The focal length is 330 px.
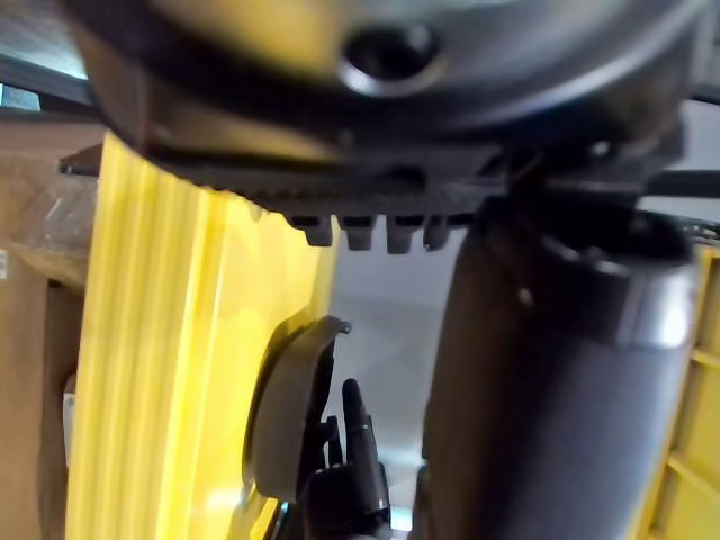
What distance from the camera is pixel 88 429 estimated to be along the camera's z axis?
15.5 centimetres

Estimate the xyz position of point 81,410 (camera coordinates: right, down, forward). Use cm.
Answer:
(-13.4, 5.6, 15.4)

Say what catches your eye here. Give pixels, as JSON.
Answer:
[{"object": "housing", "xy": [282, 416]}]

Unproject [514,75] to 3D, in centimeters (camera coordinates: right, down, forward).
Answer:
(1.7, -2.6, 4.2)

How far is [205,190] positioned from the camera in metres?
0.14

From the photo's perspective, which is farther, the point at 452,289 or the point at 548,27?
the point at 452,289

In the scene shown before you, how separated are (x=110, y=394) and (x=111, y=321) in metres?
0.03

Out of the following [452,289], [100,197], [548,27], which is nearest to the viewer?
[548,27]

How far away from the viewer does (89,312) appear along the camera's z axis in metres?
0.15

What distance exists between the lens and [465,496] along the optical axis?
0.197 ft

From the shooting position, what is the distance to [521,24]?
0.125 ft

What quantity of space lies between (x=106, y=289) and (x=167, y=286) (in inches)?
1.04

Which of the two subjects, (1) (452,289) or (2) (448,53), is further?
(1) (452,289)

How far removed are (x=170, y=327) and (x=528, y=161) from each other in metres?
0.15

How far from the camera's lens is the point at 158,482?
15.7 centimetres

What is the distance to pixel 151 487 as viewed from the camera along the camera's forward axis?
158 mm

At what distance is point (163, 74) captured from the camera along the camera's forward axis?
43mm

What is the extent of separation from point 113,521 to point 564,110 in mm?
235
